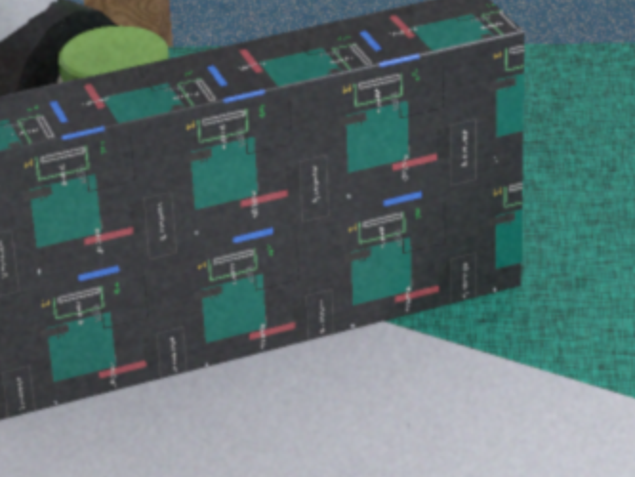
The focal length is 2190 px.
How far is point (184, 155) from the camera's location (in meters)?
1.188

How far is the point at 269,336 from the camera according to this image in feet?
4.180

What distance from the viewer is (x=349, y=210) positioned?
124.9 centimetres

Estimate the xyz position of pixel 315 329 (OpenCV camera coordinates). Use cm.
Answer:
(-0.1, 5.3, 128.4)

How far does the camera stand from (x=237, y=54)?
1221mm

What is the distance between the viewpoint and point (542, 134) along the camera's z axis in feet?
4.834

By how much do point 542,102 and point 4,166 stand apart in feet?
1.589

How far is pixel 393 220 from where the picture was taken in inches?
49.77

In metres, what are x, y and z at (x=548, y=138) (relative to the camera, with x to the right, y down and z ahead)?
(0.153, -0.067, 1.469)

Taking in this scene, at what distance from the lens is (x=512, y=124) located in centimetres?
126.1

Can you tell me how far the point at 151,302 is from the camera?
1.230 meters

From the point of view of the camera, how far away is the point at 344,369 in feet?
4.146

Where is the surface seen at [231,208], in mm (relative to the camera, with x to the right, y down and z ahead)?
(-48, -16, 1218)
